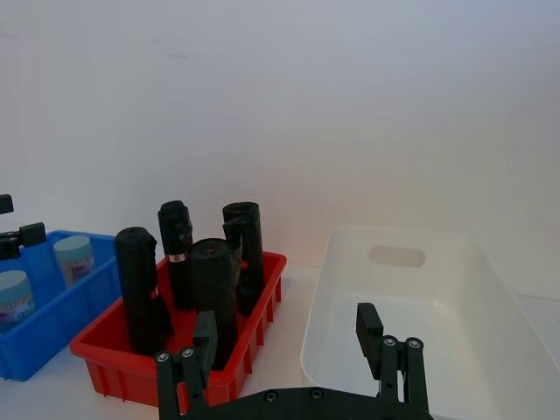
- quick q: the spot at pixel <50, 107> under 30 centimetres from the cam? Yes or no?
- No
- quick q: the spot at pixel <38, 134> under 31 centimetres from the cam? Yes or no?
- No
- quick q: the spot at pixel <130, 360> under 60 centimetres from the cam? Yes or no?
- Yes
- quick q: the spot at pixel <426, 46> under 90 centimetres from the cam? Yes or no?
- Yes
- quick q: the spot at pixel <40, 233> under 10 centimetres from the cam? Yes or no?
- No
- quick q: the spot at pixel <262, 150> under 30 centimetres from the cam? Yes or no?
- No
